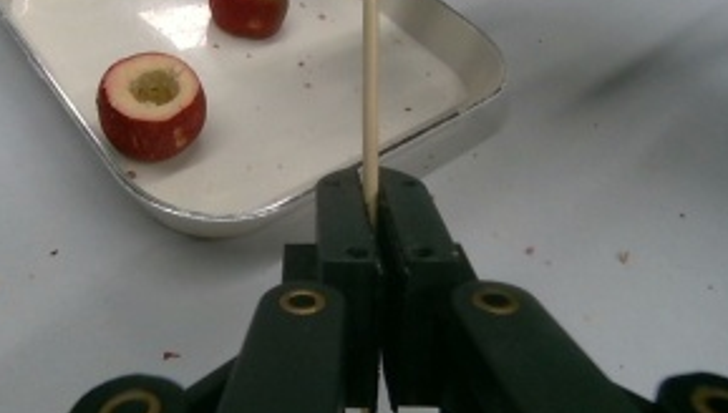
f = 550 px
Which of the two, the spot at pixel column 41, row 305 or the spot at pixel column 331, row 217, is further from the camera? Answer: the spot at pixel column 41, row 305
Could you check if the spot at pixel column 288, row 180 is closer to the camera than 0.2 m? (Y/N) Answer: Y
What distance separates the spot at pixel column 205, row 235 from the camera? Answer: 0.138 m
Depth estimate for the spot at pixel column 215, row 59, please. Answer: 0.187 m
